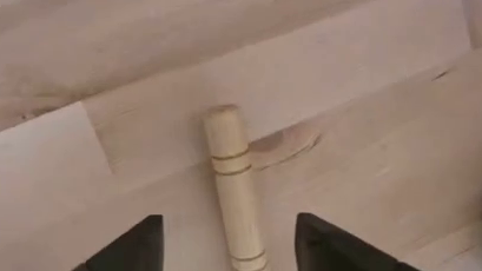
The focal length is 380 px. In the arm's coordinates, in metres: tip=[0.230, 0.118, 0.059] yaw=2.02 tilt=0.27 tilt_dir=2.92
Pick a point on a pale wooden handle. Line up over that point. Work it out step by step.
Pale wooden handle: pixel (224, 127)
Going straight down, the gripper lands at: (193, 183)
Error right in the image ~ 0.009 m
Error up in the image ~ 0.027 m
Image right, in the arm's axes = (cos(yaw), sin(yaw)) = (cos(2.02), sin(2.02)) = (-0.434, 0.901)
Image up, in the arm's axes = (-sin(yaw), cos(yaw)) = (-0.901, -0.434)
Move = error right * image right + error up * image up = 0.009 * (-0.434, 0.901) + 0.027 * (-0.901, -0.434) = (-0.028, -0.004) m
Goal = tip + move = (0.230, 0.118) + (-0.028, -0.004) = (0.202, 0.114) m
Length of the move = sqrt((-0.028)**2 + (-0.004)**2) = 0.028 m
Lined up before moving (within 0.02 m)? 0.028 >= 0.02, so no
